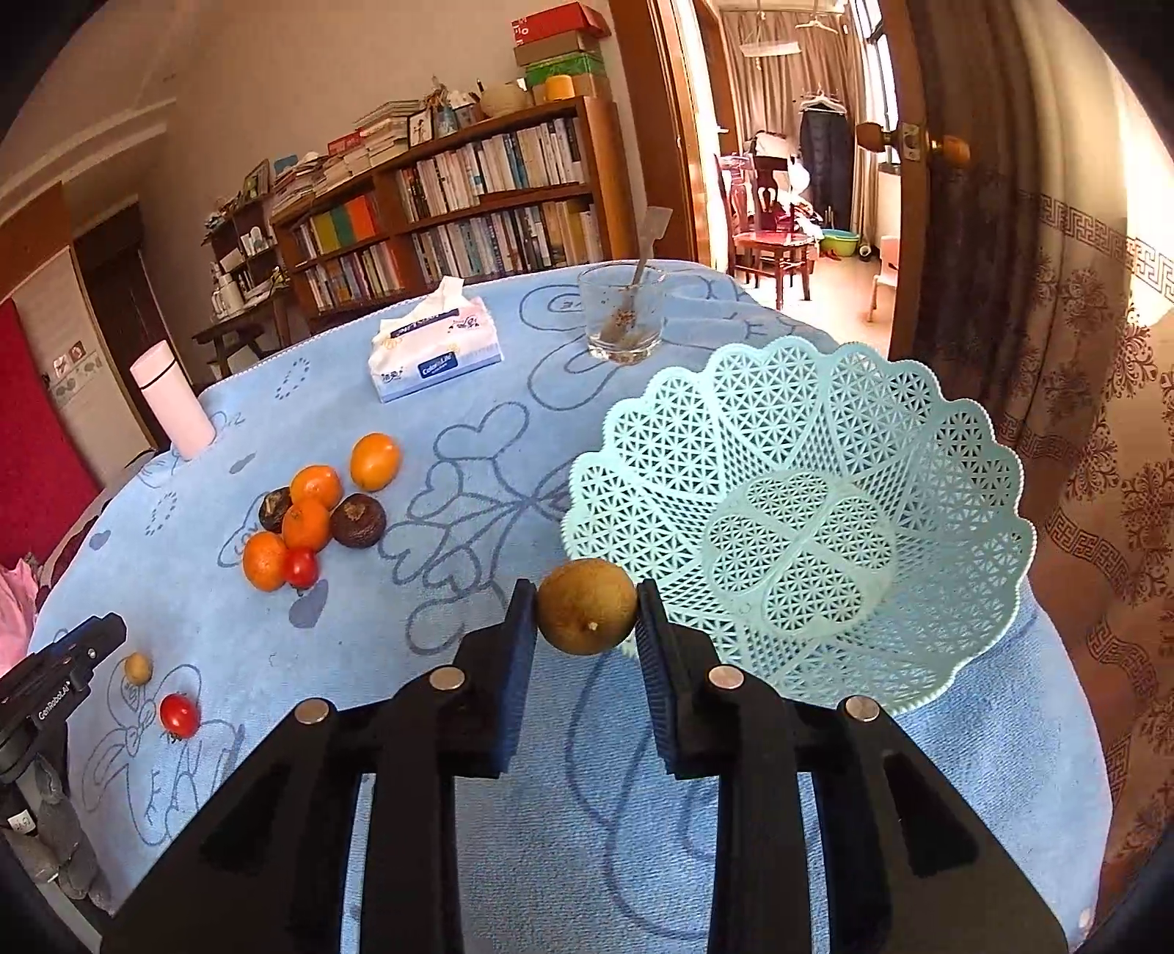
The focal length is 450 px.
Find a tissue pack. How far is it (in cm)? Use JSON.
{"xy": [446, 336], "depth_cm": 39.1}
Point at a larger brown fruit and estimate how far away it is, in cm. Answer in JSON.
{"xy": [585, 597], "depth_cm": 10.7}
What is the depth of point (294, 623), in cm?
22.9
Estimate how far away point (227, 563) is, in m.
0.275
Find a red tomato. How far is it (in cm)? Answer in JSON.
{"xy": [299, 561], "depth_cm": 24.1}
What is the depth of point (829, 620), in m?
0.174
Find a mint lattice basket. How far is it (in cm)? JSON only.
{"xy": [817, 511], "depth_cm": 21.4}
